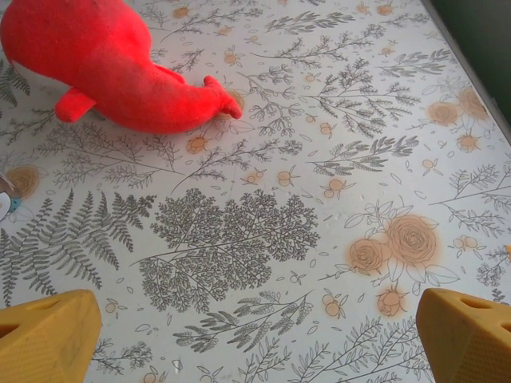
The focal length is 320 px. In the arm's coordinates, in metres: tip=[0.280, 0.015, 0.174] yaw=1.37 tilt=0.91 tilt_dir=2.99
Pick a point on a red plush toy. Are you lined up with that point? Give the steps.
Red plush toy: at (112, 72)
Spot straight below the gripper: (270, 328)
Offset right in the image ≈ -0.129 m
Offset up in the image ≈ 0.199 m
Image right, in the arm's axes = (cos(yaw), sin(yaw)) = (cos(1.37), sin(1.37)) = (0.199, 0.980)
Image up, in the arm's axes = (-sin(yaw), cos(yaw)) = (-0.980, 0.199)
Move = offset right × image right + offset up × image up = -0.129 × (0.199, 0.980) + 0.199 × (-0.980, 0.199) = (-0.221, -0.087) m
Goal = tip + move = (0.280, 0.015) + (-0.221, -0.087) = (0.059, -0.072) m
Distance to move = √((-0.221)² + (-0.087)²) = 0.238 m
Lined up (within 0.02 m)? 0.238 ≥ 0.02, so no
